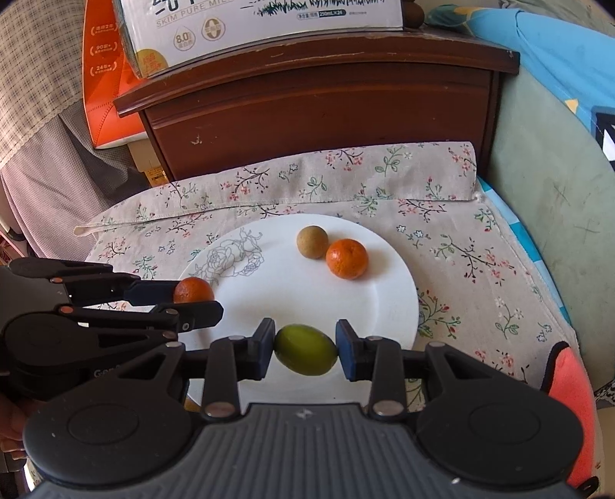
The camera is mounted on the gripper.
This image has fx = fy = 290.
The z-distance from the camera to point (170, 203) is 34.1cm.
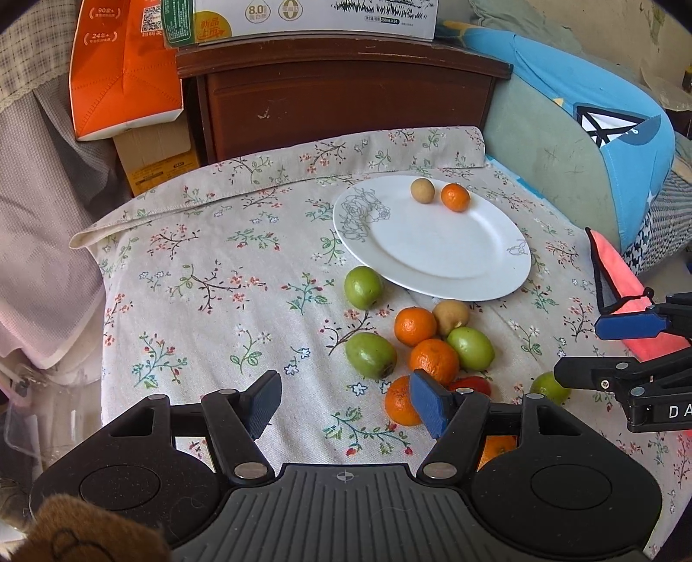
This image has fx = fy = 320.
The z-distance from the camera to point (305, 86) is 32.3cm.
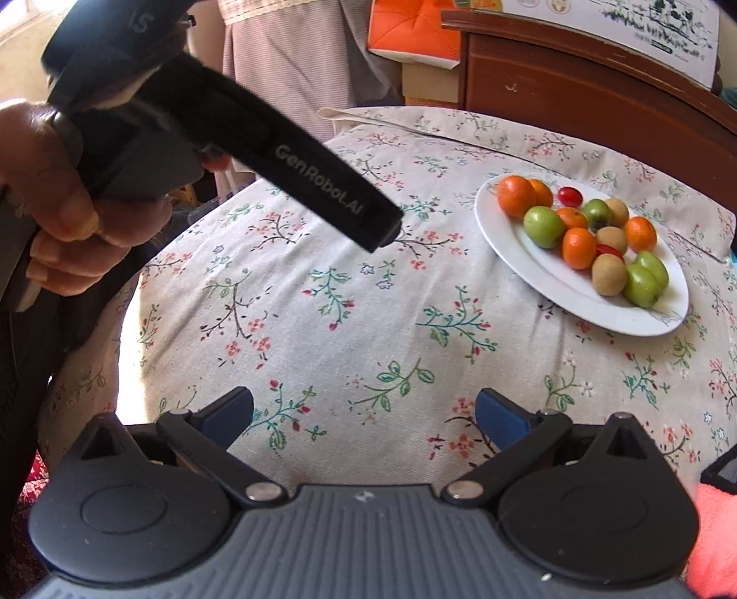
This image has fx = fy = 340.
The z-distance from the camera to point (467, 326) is 19.3cm.
